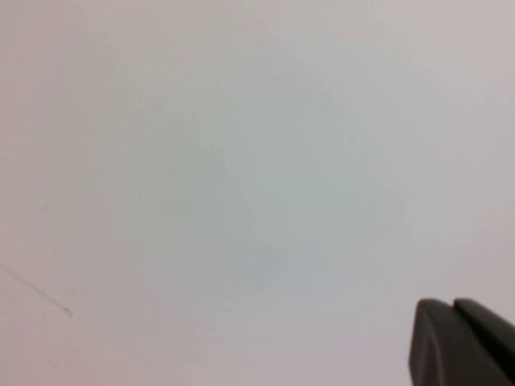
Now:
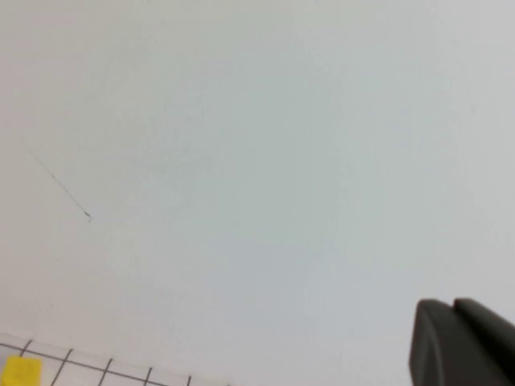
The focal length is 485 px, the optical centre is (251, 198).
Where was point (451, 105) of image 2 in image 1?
[335, 132]
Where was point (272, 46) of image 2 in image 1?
[181, 126]
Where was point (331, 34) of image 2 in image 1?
[223, 104]
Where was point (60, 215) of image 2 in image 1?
[44, 322]
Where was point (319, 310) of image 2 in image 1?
[297, 342]
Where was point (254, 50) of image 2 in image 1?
[168, 133]
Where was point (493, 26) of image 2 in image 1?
[342, 65]
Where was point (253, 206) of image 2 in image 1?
[208, 262]
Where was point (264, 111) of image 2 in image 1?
[191, 178]
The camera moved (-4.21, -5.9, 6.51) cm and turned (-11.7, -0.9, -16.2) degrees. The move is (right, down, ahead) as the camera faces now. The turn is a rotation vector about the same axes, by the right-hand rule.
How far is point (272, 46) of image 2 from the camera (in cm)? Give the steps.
Same point in image 1: (181, 126)
Lens distortion: small
Without the rotation = (181, 126) rotated by (11.7, 0.9, 16.2) degrees = (223, 5)
Disparity in x = 223 - 272 = -49 px
Pixels from centre = 223 - 251 = -28 px
Depth = (focal length * move right - pixels from centre * move ahead) / disparity = (485 * (-4.21) - (-28) * 6.51) / (-49) = (-2041.85 - (-182.28)) / (-49) = -1859.57 / (-49) = 38.0 cm
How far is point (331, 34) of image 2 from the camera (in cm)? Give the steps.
Same point in image 1: (223, 104)
Lens distortion: small
Without the rotation = (223, 104) rotated by (11.7, 0.9, 16.2) degrees = (273, -7)
Disparity in x = 273 - 331 = -58 px
Pixels from centre = 273 - 251 = 22 px
Depth = (focal length * move right - pixels from centre * move ahead) / disparity = (485 * (-4.21) - 22 * 6.51) / (-58) = (-2041.85 - 143.22) / (-58) = -2185.07 / (-58) = 37.7 cm
